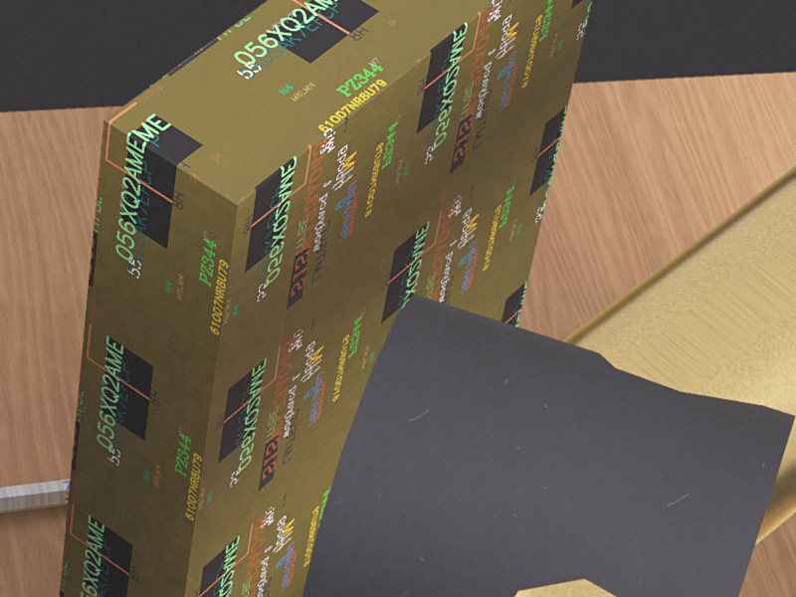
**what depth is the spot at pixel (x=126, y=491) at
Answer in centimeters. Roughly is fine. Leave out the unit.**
110

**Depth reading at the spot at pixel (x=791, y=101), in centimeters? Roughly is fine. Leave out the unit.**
146

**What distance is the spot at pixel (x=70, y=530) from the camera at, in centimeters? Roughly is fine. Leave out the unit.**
113

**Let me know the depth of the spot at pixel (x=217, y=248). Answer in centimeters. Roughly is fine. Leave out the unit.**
100

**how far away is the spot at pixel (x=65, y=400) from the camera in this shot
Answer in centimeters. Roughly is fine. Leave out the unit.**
128

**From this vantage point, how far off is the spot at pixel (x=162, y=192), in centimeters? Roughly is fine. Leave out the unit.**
100

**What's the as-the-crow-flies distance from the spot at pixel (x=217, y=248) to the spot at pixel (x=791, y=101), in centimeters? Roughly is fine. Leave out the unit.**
52

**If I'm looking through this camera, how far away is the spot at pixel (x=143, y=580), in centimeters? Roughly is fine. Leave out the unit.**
112

